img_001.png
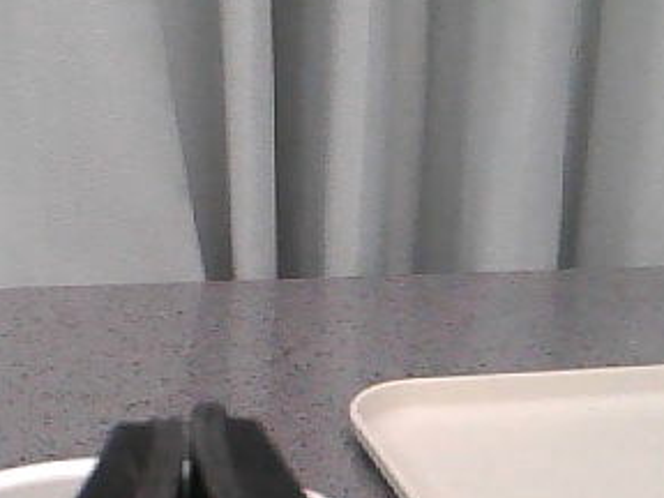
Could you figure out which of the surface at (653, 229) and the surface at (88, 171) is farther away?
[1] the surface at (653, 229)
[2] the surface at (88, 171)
[1]

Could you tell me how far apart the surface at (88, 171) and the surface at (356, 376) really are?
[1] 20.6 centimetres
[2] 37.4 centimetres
[1]

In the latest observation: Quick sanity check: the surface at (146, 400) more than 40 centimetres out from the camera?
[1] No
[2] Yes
[2]

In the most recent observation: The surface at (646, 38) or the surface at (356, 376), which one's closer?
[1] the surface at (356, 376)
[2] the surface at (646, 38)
[1]

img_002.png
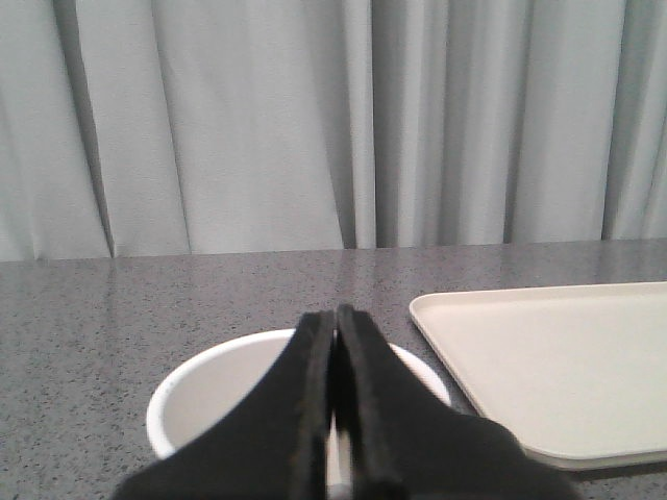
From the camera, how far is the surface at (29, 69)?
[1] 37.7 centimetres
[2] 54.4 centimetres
[2]

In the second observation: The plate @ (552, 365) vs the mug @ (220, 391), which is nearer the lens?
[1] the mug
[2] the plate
[1]

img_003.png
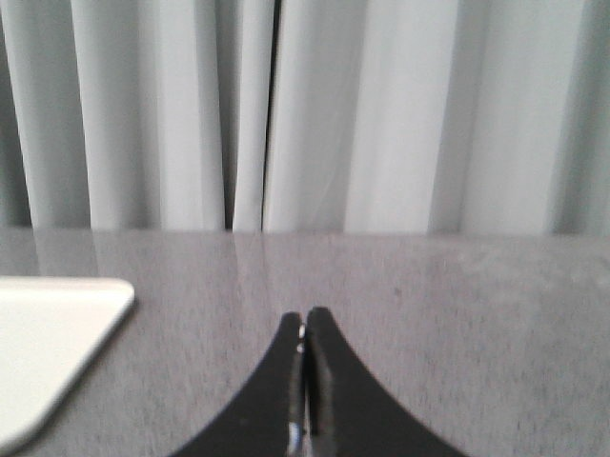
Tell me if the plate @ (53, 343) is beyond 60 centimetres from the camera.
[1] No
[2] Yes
[1]

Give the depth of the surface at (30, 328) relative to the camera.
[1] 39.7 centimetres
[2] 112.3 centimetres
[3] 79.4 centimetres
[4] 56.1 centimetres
[1]

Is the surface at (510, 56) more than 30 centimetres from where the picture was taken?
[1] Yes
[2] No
[1]

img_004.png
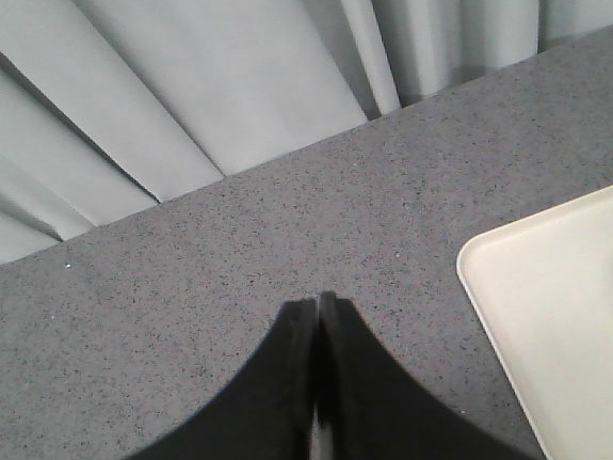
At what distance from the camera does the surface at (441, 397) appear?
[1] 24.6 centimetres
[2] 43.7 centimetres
[2]

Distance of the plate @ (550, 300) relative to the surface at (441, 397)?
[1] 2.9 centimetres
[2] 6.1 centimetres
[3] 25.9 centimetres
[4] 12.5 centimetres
[4]

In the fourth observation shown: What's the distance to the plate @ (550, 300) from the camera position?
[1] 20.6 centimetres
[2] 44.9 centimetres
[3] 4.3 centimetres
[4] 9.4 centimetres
[2]

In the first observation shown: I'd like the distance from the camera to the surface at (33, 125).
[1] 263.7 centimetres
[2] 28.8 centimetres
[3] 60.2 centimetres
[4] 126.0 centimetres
[3]

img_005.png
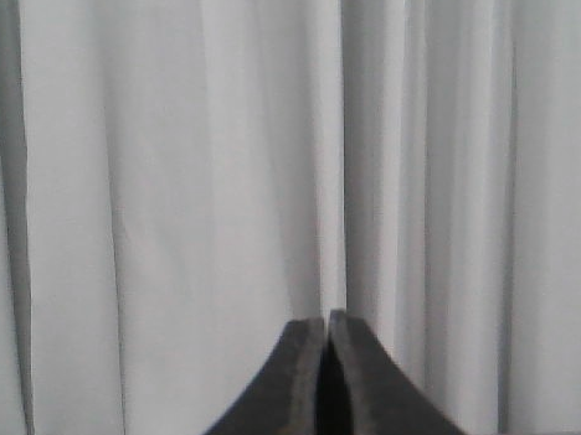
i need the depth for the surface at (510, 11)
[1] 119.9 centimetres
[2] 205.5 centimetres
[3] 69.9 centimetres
[3]

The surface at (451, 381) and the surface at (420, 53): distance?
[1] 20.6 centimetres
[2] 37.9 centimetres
[2]

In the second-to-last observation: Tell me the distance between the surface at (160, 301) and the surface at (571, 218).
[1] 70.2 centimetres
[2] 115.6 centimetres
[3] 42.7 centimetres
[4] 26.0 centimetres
[3]

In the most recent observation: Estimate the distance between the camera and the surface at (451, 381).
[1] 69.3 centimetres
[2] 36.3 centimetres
[1]

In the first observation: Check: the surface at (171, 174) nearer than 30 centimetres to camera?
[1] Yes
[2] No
[2]

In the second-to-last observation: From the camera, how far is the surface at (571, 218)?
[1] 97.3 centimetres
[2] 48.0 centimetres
[2]

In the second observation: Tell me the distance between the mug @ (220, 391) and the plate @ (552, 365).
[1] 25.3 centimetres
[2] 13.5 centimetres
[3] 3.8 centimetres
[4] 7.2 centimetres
[1]

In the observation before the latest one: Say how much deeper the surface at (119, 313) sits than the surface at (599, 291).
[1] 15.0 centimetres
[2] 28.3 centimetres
[1]

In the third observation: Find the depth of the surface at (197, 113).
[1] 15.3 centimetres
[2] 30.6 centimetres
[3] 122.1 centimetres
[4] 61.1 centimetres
[4]

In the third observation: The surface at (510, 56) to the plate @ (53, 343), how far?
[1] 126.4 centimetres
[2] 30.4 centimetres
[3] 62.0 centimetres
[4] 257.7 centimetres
[3]

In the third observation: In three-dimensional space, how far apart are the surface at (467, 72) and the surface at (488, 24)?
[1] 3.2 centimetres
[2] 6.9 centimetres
[2]

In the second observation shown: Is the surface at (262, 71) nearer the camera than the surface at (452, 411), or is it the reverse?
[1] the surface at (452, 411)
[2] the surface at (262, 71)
[1]

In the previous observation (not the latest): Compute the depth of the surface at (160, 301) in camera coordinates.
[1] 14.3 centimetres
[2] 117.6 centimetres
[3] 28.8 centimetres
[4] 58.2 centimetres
[4]

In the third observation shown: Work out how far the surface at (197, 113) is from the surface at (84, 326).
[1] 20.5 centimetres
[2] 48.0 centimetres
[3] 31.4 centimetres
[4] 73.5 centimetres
[3]

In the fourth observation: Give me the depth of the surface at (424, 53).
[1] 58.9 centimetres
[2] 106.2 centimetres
[1]

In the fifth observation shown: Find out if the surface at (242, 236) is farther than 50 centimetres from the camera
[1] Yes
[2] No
[1]

